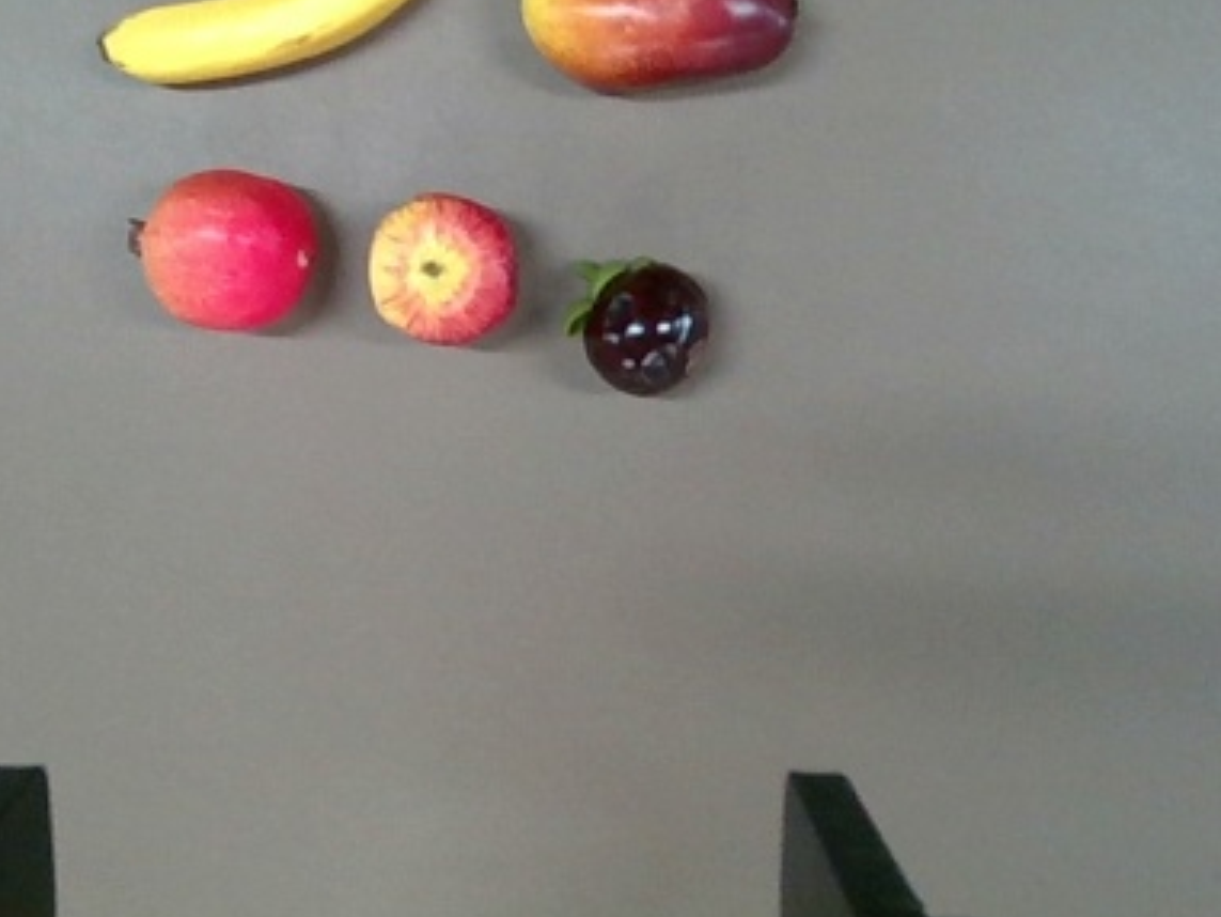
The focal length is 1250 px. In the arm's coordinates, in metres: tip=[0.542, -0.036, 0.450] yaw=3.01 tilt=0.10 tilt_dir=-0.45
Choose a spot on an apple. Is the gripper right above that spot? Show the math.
Apple: at (447, 267)
Where the gripper would land: (560, 437)
Gap right in the image ≈ -0.046 m
Gap up in the image ≈ 0.084 m
Image right, in the arm's axes = (cos(yaw), sin(yaw)) = (cos(3.01), sin(3.01)) = (-0.991, 0.131)
Image up, in the arm's axes = (-sin(yaw), cos(yaw)) = (-0.131, -0.991)
Move = gap right × image right + gap up × image up = -0.046 × (-0.991, 0.131) + 0.084 × (-0.131, -0.991) = (0.035, -0.089) m
Goal = tip + move = (0.542, -0.036) + (0.035, -0.089) = (0.577, -0.125) m
Distance to move = √(0.035² + (-0.089)²) = 0.096 m
Lined up (within 0.02 m)? 0.096 ≥ 0.02, so no
